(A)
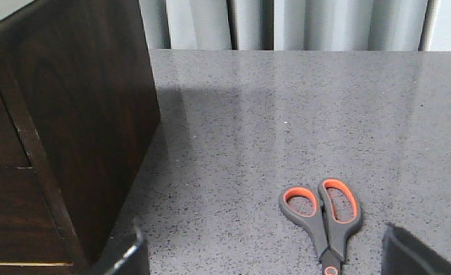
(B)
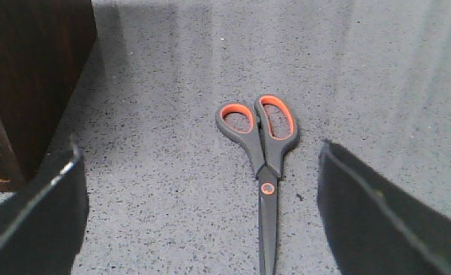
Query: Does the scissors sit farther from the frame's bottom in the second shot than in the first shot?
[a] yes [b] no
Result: a
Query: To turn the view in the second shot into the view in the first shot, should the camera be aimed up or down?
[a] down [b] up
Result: b
